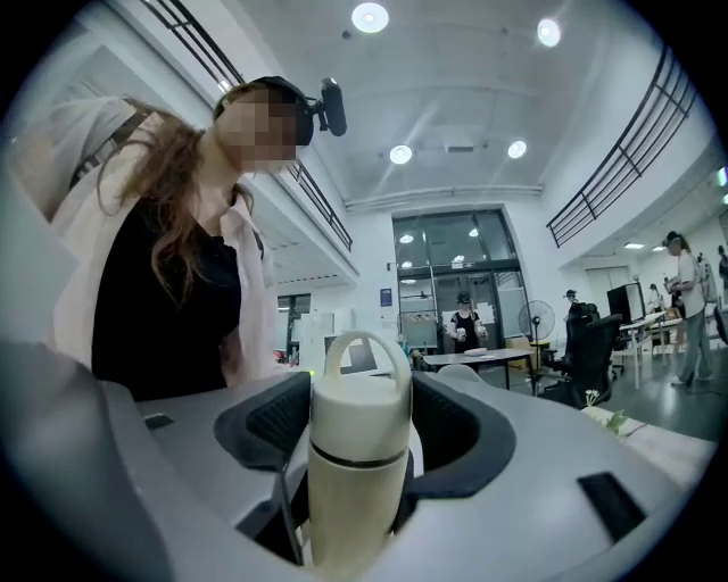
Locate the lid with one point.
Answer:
(360, 405)

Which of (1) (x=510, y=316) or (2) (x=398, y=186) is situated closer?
(1) (x=510, y=316)

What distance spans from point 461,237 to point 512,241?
1.582 metres

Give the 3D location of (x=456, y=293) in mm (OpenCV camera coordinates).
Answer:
(2491, 117, 4119)

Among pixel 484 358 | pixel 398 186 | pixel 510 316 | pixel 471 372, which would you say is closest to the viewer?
pixel 471 372

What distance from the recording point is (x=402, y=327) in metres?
4.222

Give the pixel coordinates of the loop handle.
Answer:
[362, 348]

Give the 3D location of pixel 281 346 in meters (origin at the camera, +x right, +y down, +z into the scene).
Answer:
(-2.425, 1.746, 4.872)

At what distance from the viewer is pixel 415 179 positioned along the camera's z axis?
432.5 centimetres

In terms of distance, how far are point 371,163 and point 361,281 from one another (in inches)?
129.12

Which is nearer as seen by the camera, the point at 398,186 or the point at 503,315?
the point at 503,315

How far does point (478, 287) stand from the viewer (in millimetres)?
4007

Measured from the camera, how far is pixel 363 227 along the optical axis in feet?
16.894

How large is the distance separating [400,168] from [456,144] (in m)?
1.636

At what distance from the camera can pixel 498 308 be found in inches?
146.14

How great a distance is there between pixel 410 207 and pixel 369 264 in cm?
214.0

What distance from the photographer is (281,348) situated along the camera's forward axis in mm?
4854

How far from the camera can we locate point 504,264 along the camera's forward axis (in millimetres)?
3895

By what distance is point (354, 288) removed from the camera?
4.814 m
